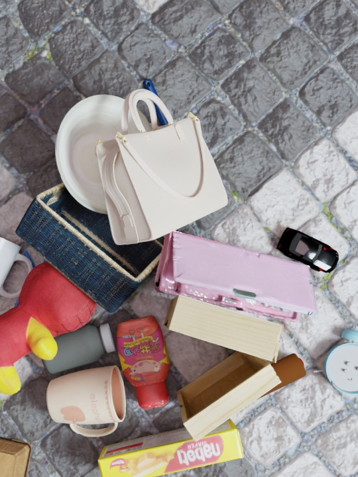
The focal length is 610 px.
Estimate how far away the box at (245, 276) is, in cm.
86.4
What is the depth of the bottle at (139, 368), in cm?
91.7
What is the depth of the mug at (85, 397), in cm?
91.1
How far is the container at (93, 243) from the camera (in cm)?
89.1
